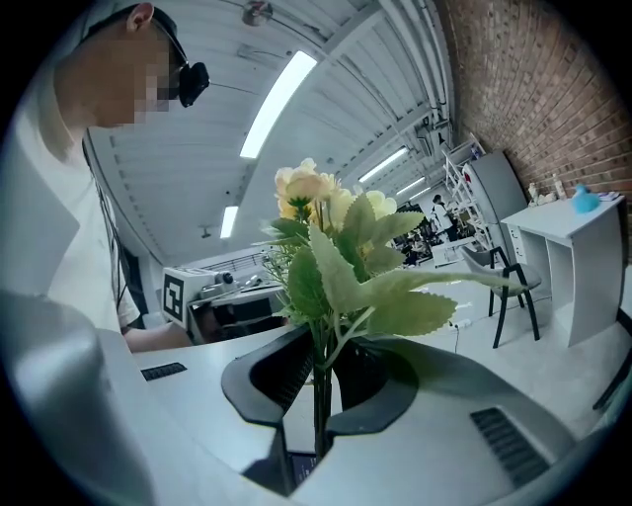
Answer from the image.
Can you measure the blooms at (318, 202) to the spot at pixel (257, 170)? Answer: 254.2 cm
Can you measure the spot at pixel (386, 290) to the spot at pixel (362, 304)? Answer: 1.6 cm
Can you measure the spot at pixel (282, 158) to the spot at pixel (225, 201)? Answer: 129.2 cm
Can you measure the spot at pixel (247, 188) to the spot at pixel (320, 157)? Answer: 139.0 cm
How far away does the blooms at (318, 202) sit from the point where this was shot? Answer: 10.8 cm
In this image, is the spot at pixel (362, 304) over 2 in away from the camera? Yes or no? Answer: yes
